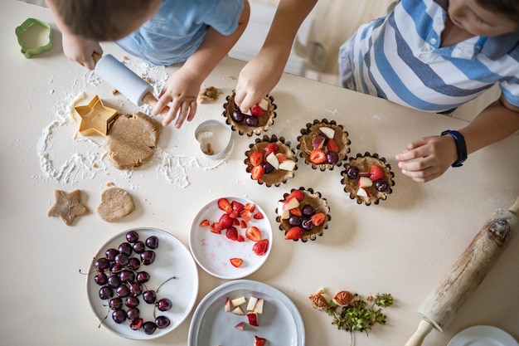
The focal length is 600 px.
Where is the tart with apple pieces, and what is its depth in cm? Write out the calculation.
Location: (367, 178)
Endpoints: (344, 163), (390, 193)
Apparent size = √((390 − 344)² + (193 − 163)²) = 55 px
Physical size ≈ 10.2 cm
Distance = focal length × physical size / apparent size = 600 × 10.2 / 55 = 111.3 cm
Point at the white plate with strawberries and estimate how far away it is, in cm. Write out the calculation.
Location: (230, 237)
Endpoints: (201, 267), (259, 207)
Apparent size = √((259 − 201)² + (267 − 207)²) = 83 px
Physical size ≈ 15.5 cm
Distance = focal length × physical size / apparent size = 600 × 15.5 / 83 = 112.0 cm
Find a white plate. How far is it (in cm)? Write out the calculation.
Location: (158, 274)
Endpoints: (101, 322), (191, 255)
Apparent size = √((191 − 101)² + (322 − 255)²) = 112 px
Physical size ≈ 20.6 cm
Distance = focal length × physical size / apparent size = 600 × 20.6 / 112 = 110.4 cm
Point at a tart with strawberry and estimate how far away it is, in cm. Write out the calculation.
Location: (249, 116)
Endpoints: (223, 115), (275, 115)
Apparent size = 275 − 223 = 52 px
Physical size ≈ 9.9 cm
Distance = focal length × physical size / apparent size = 600 × 9.9 / 52 = 114.2 cm
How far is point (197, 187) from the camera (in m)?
1.14
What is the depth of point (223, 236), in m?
1.13
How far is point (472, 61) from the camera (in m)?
0.99
